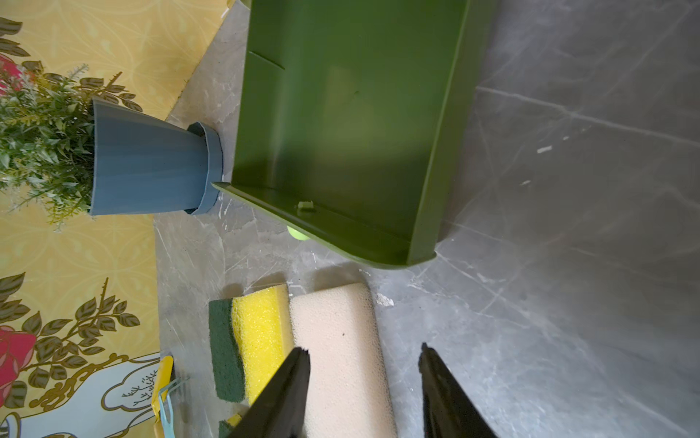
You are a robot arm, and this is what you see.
[request] With columns numbered from the right edge, is the column shift that would bring the potted plant seen at <98, 158> to the centre negative or positive?
[reply] Negative
[request] If a card slides sideways across the lens and the potted plant seen at <98, 158> is still visible after the pale sponge seen at <334, 323> is hidden, which side did the card come from, left or right?
[reply] Right
